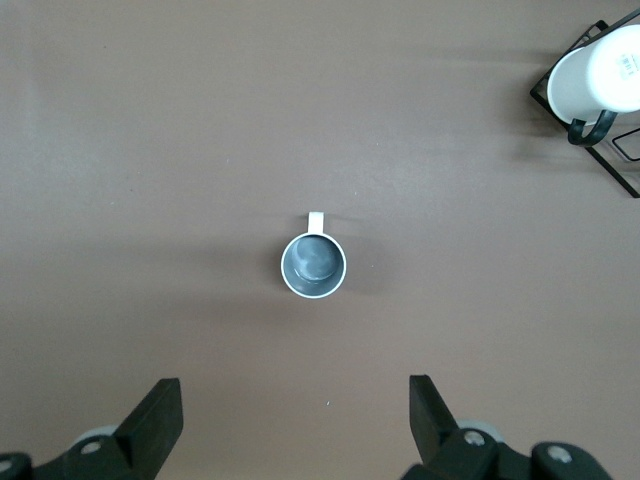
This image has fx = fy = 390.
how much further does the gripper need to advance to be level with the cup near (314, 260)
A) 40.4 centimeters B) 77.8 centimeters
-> A
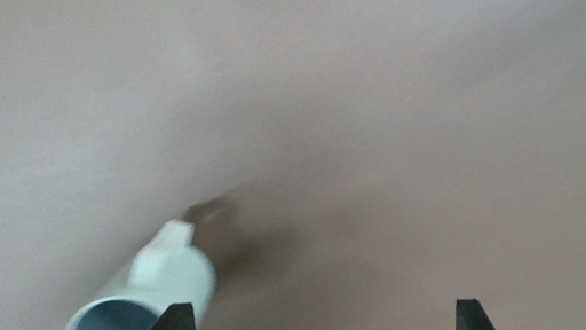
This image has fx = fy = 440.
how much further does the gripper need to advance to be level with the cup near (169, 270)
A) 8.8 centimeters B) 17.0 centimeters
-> B
